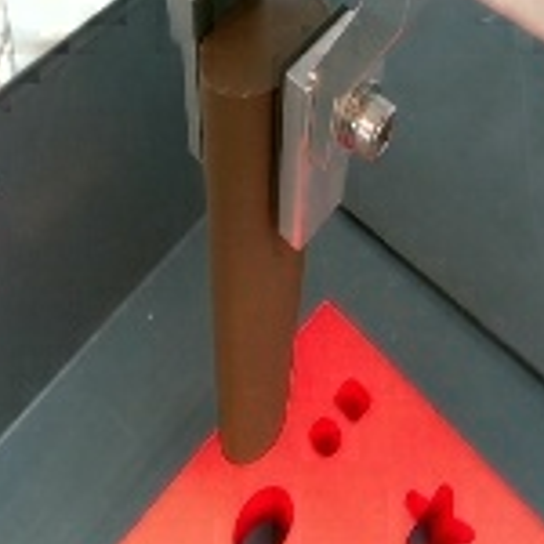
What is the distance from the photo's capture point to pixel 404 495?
31.6 centimetres

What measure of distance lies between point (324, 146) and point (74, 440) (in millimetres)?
307

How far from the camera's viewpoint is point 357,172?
45.3 cm

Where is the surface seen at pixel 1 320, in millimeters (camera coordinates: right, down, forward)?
(-171, 23, 346)

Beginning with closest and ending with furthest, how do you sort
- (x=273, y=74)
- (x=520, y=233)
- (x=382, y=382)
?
(x=273, y=74) < (x=382, y=382) < (x=520, y=233)

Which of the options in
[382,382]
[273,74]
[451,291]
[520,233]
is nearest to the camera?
[273,74]

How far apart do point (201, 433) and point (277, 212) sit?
26.3cm

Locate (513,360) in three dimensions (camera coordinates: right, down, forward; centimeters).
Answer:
(17.0, 4.7, 41.1)

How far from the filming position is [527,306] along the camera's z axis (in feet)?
1.312

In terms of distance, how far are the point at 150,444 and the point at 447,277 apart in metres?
0.232

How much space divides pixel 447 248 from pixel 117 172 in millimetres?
240

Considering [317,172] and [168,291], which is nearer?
[317,172]

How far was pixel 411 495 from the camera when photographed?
1.044 ft

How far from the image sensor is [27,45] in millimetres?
358

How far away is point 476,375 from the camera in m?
0.405

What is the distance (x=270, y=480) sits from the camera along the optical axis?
12.44 inches

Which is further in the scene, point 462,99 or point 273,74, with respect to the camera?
point 462,99

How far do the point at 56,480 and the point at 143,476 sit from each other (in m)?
0.057

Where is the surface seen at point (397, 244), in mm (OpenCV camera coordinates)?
(95, -15, 442)

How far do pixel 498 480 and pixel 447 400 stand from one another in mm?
77

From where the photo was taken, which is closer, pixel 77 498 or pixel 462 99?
pixel 77 498

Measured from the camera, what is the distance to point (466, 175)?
1.355ft

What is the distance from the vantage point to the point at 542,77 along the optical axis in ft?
1.261
